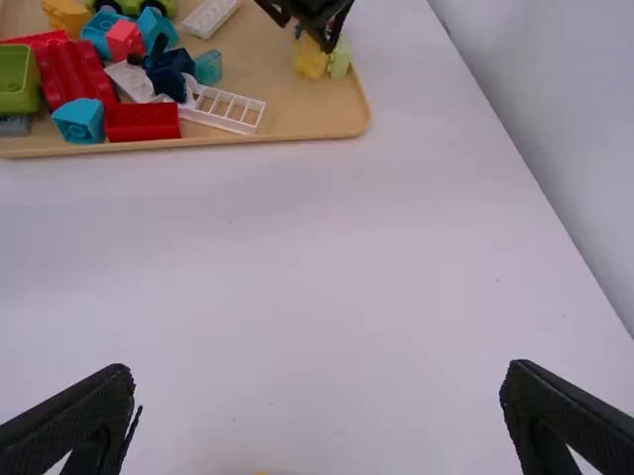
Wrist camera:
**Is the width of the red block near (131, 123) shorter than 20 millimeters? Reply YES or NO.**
NO

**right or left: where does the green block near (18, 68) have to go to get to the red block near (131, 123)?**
right

